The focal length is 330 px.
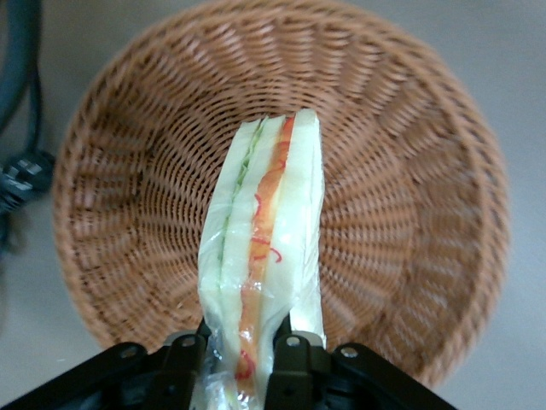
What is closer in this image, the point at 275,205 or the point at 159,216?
the point at 275,205

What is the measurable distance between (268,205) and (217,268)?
0.035 m

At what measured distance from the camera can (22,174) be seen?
0.843 feet

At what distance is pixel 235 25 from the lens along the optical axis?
192 mm

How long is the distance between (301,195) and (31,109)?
254 mm

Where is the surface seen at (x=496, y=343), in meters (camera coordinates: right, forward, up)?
(0.175, 0.259, -0.106)

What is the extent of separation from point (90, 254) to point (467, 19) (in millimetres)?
310

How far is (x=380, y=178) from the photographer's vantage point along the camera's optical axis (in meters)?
0.231

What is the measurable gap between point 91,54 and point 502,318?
14.99 inches

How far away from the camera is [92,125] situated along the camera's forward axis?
0.212 meters

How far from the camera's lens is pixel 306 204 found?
0.147m

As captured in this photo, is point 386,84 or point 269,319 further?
point 386,84

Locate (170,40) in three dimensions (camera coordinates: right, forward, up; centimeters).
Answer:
(-6.2, 19.4, 10.0)

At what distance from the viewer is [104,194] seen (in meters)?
0.242

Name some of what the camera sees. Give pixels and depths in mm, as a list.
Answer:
- sandwich (264, 248): 139 mm
- basket (409, 172): 229 mm

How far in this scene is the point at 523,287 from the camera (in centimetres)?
24.9

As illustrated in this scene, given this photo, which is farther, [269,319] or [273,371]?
[269,319]

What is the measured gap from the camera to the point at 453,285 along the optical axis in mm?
211
